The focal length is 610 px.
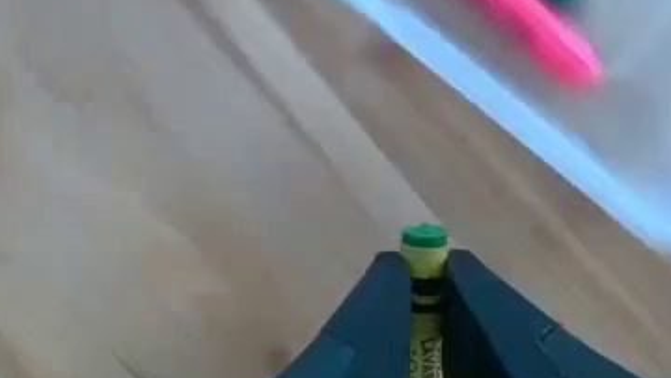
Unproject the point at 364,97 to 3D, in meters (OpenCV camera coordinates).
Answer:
(0.007, -0.020, 0.132)

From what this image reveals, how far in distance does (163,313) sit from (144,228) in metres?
0.019

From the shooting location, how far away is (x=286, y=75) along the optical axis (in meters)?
0.133

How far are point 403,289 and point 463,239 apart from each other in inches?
1.93

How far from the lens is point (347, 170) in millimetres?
133

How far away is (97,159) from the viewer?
134 millimetres

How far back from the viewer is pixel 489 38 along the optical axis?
13.1 cm

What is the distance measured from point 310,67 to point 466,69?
0.034m

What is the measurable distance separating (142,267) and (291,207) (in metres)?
0.035

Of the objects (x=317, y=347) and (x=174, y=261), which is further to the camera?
(x=174, y=261)

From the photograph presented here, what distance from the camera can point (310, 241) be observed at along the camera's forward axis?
0.134 meters

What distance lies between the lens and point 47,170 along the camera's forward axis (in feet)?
0.443

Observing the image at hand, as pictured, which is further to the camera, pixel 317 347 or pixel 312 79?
pixel 312 79

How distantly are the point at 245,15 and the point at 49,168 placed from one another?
5.4 centimetres

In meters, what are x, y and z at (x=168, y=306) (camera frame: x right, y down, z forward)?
(-0.036, 0.026, 0.135)

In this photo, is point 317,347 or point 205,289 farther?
point 205,289

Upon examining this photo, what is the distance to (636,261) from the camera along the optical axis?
13.1 cm

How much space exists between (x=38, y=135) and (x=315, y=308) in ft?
0.236

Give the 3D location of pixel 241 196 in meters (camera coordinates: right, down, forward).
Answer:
(-0.020, 0.002, 0.134)

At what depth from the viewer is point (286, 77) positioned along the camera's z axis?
0.133 m

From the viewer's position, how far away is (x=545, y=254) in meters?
0.132
